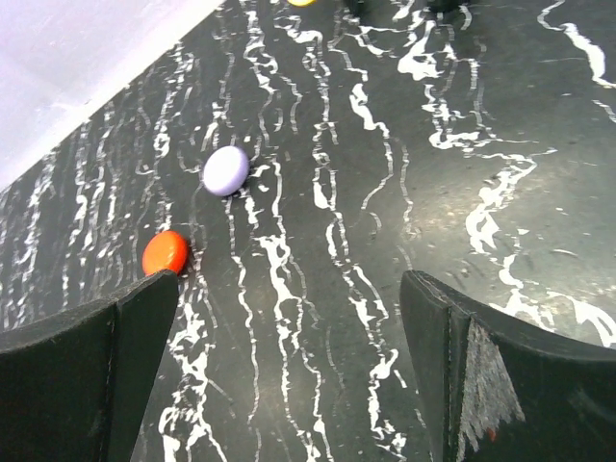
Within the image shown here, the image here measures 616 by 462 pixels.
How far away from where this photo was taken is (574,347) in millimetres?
70

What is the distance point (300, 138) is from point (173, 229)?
0.548ft

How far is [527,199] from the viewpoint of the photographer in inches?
8.76

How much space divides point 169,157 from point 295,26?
0.205m

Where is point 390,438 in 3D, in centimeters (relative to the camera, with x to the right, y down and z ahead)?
(4.8, 11.9, 22.0)

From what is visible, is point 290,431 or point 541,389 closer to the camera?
point 541,389

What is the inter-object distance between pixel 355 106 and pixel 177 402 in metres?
0.291

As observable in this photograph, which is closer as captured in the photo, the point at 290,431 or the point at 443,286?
the point at 443,286

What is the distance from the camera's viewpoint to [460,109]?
10.45 inches

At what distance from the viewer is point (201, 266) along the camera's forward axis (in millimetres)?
356

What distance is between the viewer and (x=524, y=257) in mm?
214

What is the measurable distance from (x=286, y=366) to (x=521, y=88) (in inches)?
9.78

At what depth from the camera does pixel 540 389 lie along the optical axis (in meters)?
0.064

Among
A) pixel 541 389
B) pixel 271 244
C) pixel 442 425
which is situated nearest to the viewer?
pixel 541 389

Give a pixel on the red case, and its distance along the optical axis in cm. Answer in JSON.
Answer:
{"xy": [165, 252], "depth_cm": 35.8}

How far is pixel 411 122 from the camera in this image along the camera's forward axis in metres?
0.284

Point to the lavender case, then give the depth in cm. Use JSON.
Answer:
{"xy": [226, 170], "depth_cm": 34.9}

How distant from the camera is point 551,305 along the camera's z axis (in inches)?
7.83

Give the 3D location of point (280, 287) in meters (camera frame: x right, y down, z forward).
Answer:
(-0.022, 0.041, 0.298)
